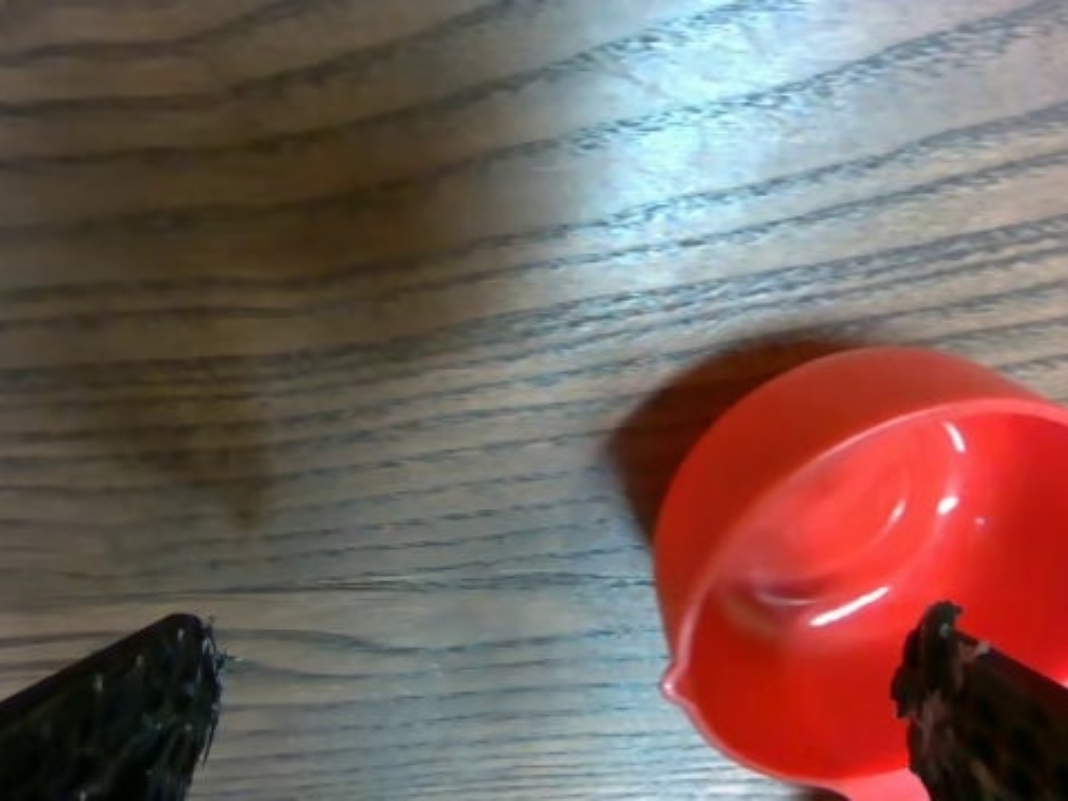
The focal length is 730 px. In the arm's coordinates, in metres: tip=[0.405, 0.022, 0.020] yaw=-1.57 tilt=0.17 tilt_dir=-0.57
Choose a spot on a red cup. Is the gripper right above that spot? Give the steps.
Red cup: pixel (895, 488)
Going straight down, the gripper lands at: (549, 557)
Error right in the image: about 0.056 m
Error up in the image: about 0.013 m
Image right, in the arm's axes = (cos(yaw), sin(yaw)) = (cos(-1.57), sin(-1.57)) = (0.001, -1.000)
Image up, in the arm's axes = (-sin(yaw), cos(yaw)) = (1.000, 0.001)
Move = error right * image right + error up * image up = 0.056 * (0.001, -1.000) + 0.013 * (1.000, 0.001) = (0.013, -0.056) m
New position = tip + move = (0.405, 0.022) + (0.013, -0.056) = (0.418, -0.034) m
Distance to move = sqrt(0.013^2 + (-0.056)^2) = 0.057 m
Lined up (within 0.02 m)? 0.057 >= 0.02, so no
